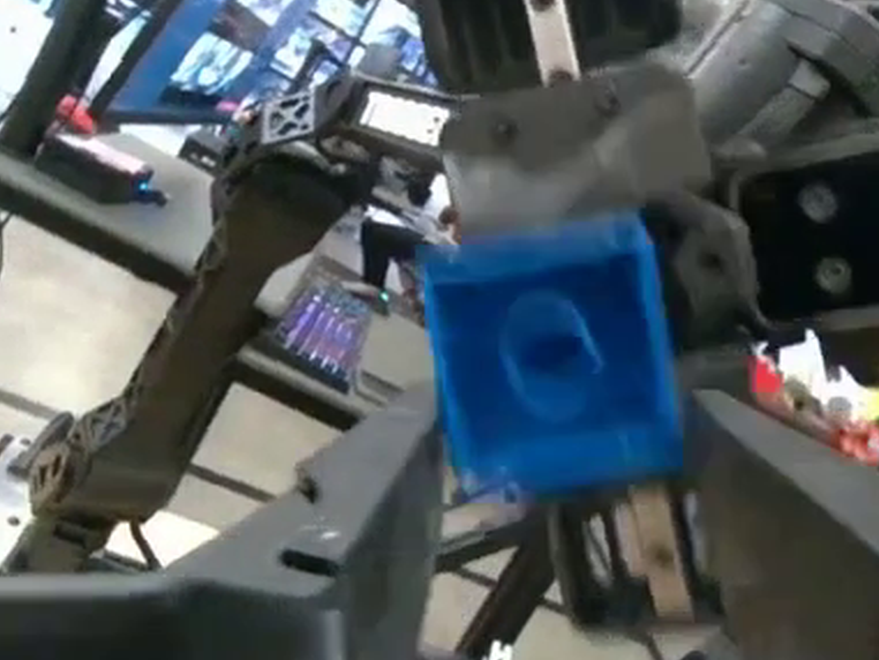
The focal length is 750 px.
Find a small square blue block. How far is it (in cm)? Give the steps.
Pixel: (547, 326)
Endpoints: (531, 234), (573, 487)
Size in the image = sqrt((573 - 531)^2 + (487 - 234)^2) = 256 px
True size ≈ 3.6 cm
Depth = focal length * true size / size in the image = 750 * 3.6 / 256 = 10.5 cm
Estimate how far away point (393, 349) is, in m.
1.419
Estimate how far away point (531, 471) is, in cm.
10.6
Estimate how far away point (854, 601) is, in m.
0.066
